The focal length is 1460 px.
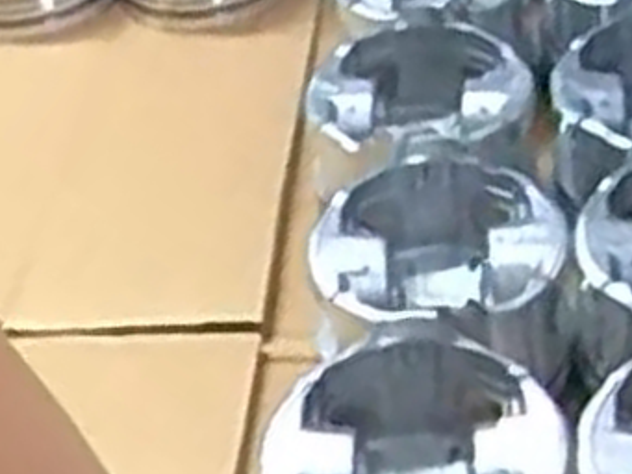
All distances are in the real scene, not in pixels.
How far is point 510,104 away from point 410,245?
3.09 inches

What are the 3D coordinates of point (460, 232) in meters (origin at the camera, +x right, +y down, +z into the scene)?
(0.062, -0.002, 0.627)

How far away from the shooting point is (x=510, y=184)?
0.604 m

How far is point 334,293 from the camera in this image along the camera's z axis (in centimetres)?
56.6

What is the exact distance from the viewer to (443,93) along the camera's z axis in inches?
27.90

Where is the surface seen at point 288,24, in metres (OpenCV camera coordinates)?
(-0.016, -0.124, 0.850)

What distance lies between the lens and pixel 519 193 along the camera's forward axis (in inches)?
23.80

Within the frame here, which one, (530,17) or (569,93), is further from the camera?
(530,17)

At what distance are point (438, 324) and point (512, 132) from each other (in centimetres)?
15.8

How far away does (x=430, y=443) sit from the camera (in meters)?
0.548

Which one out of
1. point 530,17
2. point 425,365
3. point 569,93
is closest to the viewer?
point 425,365

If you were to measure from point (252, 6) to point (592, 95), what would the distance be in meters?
0.283

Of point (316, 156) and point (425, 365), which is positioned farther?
point (316, 156)

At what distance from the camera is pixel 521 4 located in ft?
2.450

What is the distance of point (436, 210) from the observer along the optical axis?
62.5cm

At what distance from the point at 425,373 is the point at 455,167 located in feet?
0.357

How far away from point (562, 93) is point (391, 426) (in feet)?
0.621

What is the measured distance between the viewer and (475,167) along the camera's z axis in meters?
0.605

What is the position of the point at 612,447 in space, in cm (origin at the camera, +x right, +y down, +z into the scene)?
(9.7, 6.8, 47.8)

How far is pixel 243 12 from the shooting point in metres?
0.869

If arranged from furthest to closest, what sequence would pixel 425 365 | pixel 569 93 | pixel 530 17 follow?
1. pixel 530 17
2. pixel 569 93
3. pixel 425 365

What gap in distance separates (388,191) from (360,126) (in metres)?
0.054
